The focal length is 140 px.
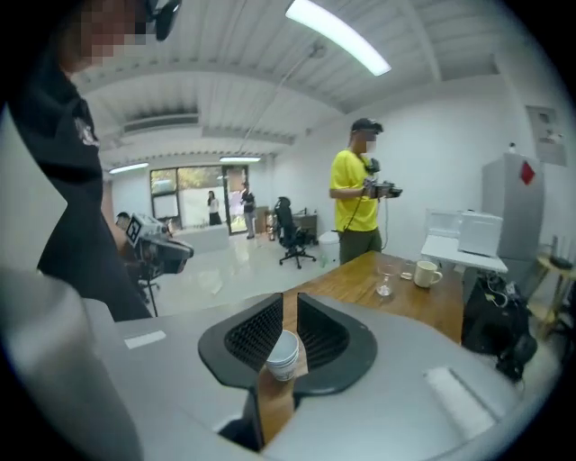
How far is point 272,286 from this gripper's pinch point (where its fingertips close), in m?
1.820

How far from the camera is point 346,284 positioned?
53.2 cm

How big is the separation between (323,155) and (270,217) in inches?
115.89

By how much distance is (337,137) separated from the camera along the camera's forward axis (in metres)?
2.307

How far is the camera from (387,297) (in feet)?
1.332

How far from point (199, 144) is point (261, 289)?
4.080 meters

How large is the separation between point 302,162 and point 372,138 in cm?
271.6

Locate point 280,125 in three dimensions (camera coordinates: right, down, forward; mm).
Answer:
(-238, -2417, 2767)

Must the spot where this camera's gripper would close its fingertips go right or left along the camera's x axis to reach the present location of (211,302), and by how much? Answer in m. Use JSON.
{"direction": "left", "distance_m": 0.957}

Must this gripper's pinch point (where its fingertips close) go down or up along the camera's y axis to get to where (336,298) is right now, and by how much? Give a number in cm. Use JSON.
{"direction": "down", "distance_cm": 21.6}

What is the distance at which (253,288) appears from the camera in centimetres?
170.0

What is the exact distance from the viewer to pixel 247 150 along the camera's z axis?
416.9 centimetres

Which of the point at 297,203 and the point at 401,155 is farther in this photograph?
the point at 297,203

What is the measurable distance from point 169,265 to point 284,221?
1.920 m

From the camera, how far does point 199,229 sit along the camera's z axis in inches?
133.58

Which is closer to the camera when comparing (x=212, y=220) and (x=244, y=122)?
(x=244, y=122)

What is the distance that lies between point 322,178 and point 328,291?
2756 mm

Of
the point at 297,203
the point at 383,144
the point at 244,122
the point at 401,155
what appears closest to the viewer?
the point at 401,155

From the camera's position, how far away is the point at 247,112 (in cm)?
210.4

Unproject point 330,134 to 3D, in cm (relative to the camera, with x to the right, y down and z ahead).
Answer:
(84.1, -192.8, 243.0)

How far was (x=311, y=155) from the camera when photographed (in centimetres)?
301.4

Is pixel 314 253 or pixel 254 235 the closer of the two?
pixel 314 253

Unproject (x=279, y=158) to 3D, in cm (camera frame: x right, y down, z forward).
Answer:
(-37.2, -236.7, 431.7)

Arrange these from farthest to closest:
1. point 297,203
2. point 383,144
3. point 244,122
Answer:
point 297,203 > point 244,122 > point 383,144

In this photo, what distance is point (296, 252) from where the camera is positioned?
2.456m

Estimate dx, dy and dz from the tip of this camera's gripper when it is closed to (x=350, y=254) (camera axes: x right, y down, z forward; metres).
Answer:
(0.521, 0.180, 0.979)

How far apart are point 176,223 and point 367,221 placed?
5.211 meters
